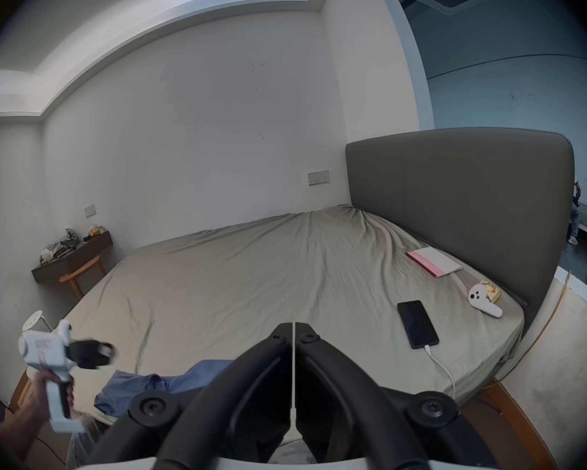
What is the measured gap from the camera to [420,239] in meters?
0.842

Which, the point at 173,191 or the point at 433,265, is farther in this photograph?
the point at 173,191

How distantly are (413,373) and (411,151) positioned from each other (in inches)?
33.40

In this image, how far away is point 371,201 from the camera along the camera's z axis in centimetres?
126.1

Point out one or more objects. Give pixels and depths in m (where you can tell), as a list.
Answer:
- white controller (483, 301)
- black phone (417, 323): 0.432 m
- grey headboard (461, 202): 0.554 m
- pink booklet (433, 261): 0.655 m
- white cable (444, 368)

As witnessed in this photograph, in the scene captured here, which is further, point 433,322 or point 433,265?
point 433,265

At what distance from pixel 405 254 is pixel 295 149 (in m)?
1.118

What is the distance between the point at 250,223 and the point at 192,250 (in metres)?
0.508

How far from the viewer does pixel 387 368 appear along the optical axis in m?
0.345

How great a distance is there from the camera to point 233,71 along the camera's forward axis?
118.1 centimetres

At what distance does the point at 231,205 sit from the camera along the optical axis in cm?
152.7

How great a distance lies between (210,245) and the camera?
1.233 m

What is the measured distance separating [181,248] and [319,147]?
1276mm

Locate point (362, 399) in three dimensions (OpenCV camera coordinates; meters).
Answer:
(0.022, 0.051, 0.047)

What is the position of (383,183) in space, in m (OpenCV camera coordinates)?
(0.519, -0.299, 1.069)

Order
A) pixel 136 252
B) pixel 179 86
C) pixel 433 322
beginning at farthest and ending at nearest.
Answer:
pixel 136 252
pixel 179 86
pixel 433 322

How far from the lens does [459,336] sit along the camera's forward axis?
35.0 cm

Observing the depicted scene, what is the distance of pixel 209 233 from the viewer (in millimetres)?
1462
